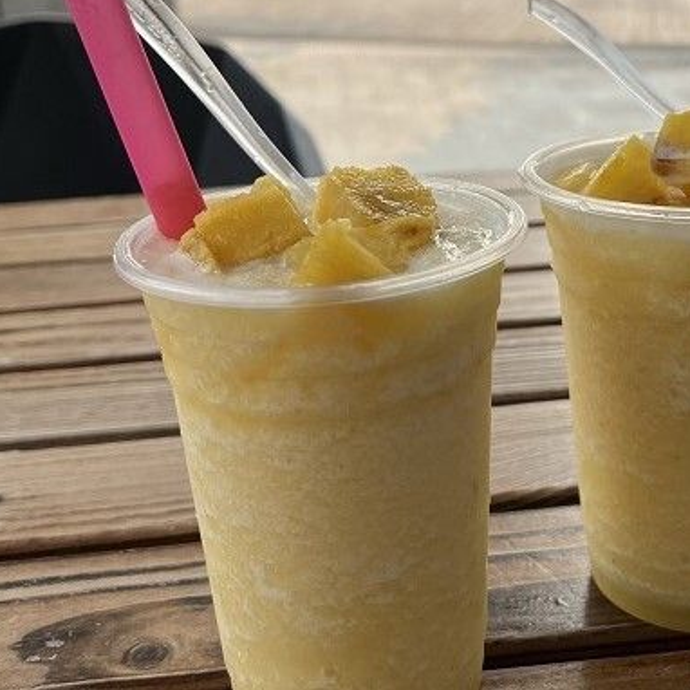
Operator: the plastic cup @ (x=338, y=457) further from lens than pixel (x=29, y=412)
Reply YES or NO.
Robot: NO
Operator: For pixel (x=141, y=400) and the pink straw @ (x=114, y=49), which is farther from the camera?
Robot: pixel (x=141, y=400)
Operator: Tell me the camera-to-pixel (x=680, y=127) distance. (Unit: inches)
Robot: 17.7
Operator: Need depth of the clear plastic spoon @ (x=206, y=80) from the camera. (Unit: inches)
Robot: 16.8
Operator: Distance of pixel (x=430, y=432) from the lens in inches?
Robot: 16.0
